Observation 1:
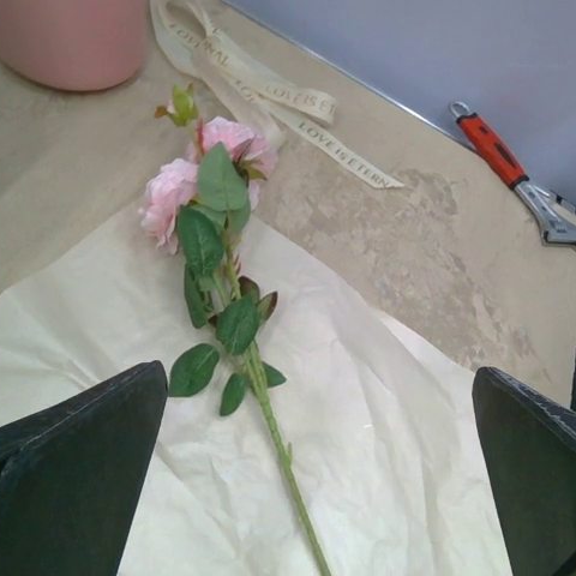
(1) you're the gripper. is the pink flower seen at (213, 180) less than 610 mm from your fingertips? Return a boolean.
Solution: True
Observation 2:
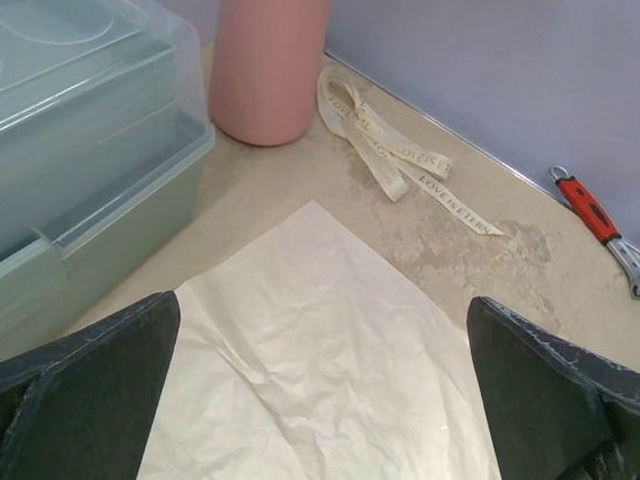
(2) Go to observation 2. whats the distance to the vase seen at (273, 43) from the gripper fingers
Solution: Approximately 395 mm
